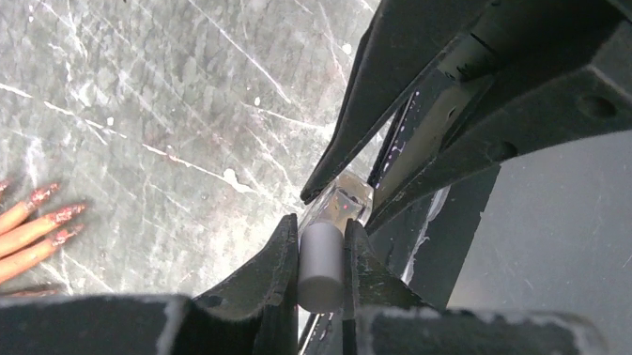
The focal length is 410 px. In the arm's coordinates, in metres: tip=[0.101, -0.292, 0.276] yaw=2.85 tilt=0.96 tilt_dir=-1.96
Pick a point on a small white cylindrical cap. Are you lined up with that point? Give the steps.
Small white cylindrical cap: at (320, 283)
Spot straight below the gripper: (305, 211)
Error right in the picture ≈ -0.005 m (measured in the arm's xy plane; from this camera angle, the point appears right of the landing spot)
Error up in the picture ≈ -0.015 m
Picture right, in the arm's axes = (cos(yaw), sin(yaw)) = (cos(2.85), sin(2.85)) = (-0.958, 0.287)
Picture up, in the arm's axes = (-sin(yaw), cos(yaw)) = (-0.287, -0.958)
Move = error right × picture right + error up × picture up = -0.005 × (-0.958, 0.287) + (-0.015) × (-0.287, -0.958) = (0.009, 0.013) m
New position = tip + move = (0.101, -0.292) + (0.009, 0.013) = (0.110, -0.279) m
Distance to move = √(0.009² + 0.013²) = 0.016 m
Lined up (within 0.02 m)? 0.016 < 0.02, so yes
